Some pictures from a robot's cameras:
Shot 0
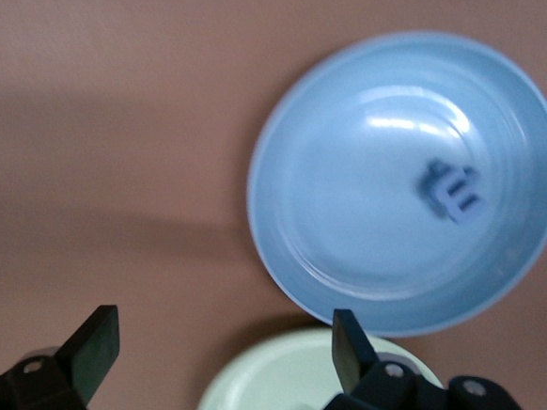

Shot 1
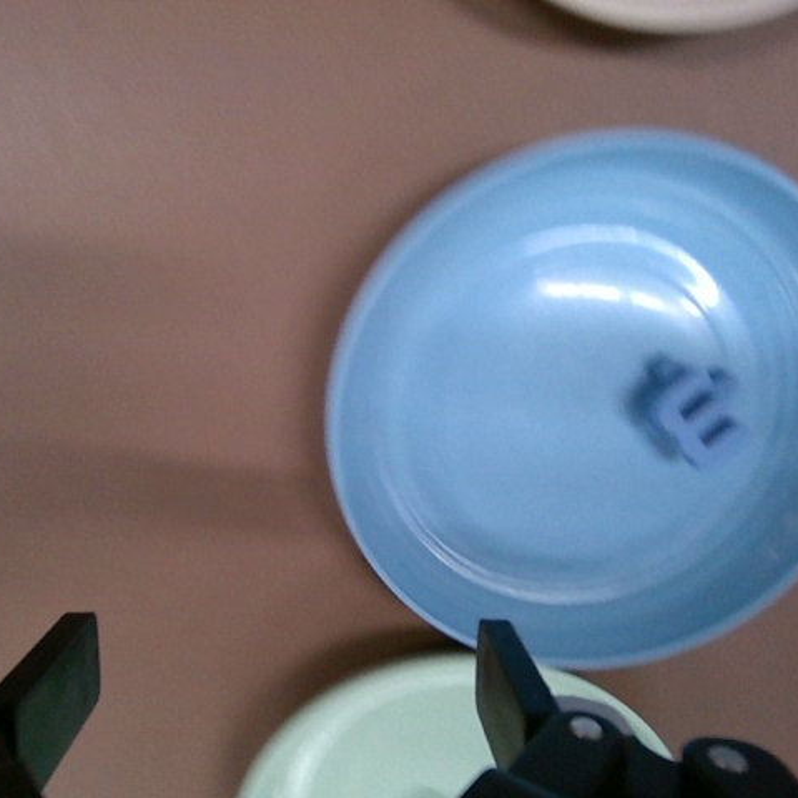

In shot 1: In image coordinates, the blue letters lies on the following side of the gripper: right.
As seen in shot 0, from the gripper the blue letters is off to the right.
